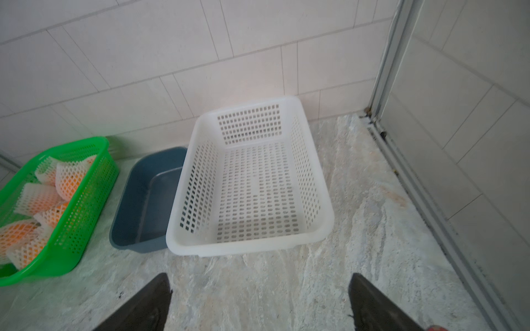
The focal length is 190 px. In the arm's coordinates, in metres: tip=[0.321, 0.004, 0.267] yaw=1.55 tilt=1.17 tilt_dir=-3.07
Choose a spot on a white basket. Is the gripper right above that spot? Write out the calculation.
White basket: pixel (252, 202)
Going straight down, the gripper lands at: (292, 322)
Gap right in the image ≈ -0.066 m
Gap up in the image ≈ 0.203 m
Image right, in the arm's axes = (cos(yaw), sin(yaw)) = (cos(1.55), sin(1.55)) = (0.021, 1.000)
Image up, in the arm's axes = (-sin(yaw), cos(yaw)) = (-1.000, 0.021)
Move = gap right × image right + gap up × image up = -0.066 × (0.021, 1.000) + 0.203 × (-1.000, 0.021) = (-0.204, -0.062) m
Goal = tip + move = (0.321, 0.004) + (-0.204, -0.062) = (0.117, -0.058) m
Distance to move = √((-0.204)² + (-0.062)²) = 0.213 m
Lined up (within 0.02 m)? 0.213 ≥ 0.02, so no
